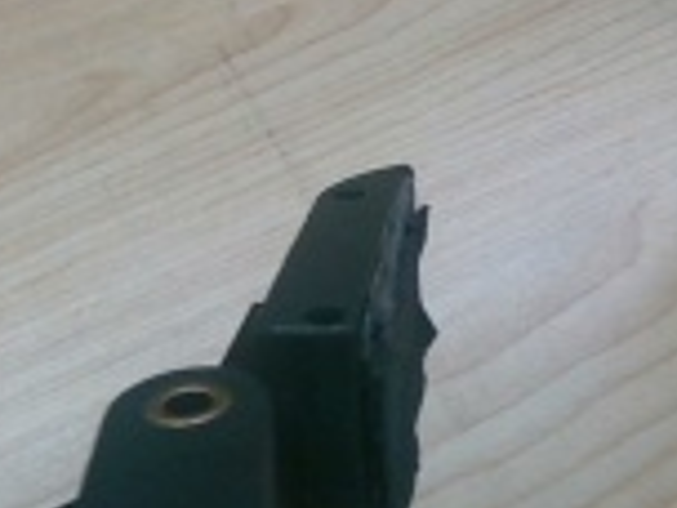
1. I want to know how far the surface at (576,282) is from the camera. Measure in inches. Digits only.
8.6
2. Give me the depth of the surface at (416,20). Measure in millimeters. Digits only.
262
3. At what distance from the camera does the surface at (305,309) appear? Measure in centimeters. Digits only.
8.4
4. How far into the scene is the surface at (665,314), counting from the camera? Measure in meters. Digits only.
0.213
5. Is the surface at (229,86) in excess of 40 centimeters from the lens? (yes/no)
no
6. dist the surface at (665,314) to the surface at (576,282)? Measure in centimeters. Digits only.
2.2
